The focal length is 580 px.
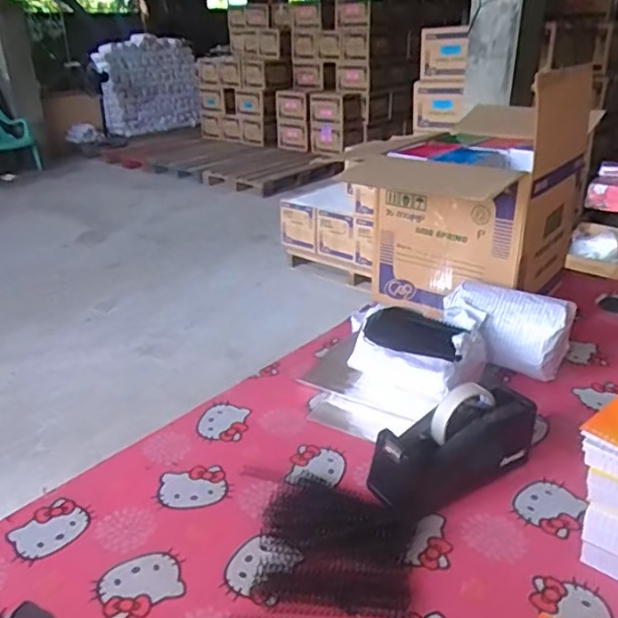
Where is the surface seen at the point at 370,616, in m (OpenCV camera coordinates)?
(0.059, 0.291, 0.548)

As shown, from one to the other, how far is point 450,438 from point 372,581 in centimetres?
18.5

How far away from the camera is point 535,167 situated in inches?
35.92

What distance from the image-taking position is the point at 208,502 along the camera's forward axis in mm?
694

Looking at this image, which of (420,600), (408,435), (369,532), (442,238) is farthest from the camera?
(442,238)

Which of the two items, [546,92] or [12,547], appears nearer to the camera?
[12,547]

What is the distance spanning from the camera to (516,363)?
883 mm

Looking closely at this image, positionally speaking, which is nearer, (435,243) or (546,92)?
(546,92)

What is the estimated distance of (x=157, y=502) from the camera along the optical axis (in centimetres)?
69.1

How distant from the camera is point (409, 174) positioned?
1.046 metres

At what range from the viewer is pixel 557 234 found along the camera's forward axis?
3.581 feet

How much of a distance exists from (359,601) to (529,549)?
198mm

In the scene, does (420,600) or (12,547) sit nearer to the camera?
(420,600)

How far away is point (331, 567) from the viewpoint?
594 mm

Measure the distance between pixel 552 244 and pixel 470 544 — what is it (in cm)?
66.4

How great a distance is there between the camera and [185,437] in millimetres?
800

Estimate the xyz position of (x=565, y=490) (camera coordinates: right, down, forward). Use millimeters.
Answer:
(310, 218, 698)

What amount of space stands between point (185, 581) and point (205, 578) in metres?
0.020

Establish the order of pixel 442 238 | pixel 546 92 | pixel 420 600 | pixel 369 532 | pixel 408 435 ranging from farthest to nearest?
pixel 442 238, pixel 546 92, pixel 408 435, pixel 369 532, pixel 420 600

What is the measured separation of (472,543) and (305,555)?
18.2cm

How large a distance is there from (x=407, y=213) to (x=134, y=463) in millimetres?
642

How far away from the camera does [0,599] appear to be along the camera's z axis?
1.874 ft

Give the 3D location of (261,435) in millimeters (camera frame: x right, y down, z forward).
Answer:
(-66, 176, 803)
